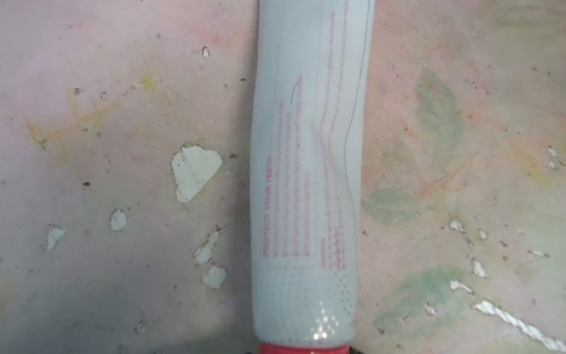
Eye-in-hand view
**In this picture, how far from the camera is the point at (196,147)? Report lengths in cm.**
11.5

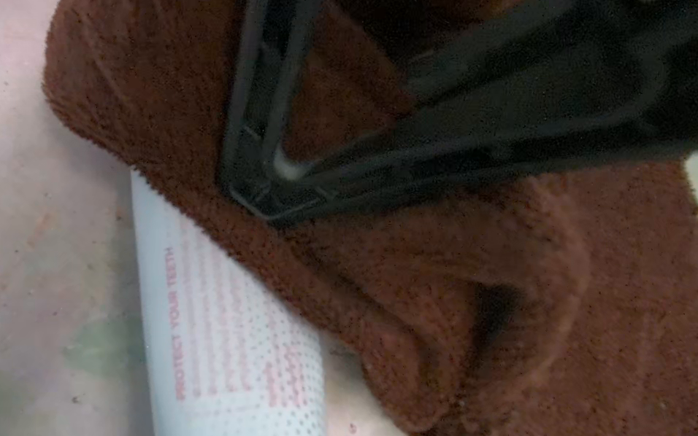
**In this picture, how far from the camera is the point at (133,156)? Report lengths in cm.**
9.1

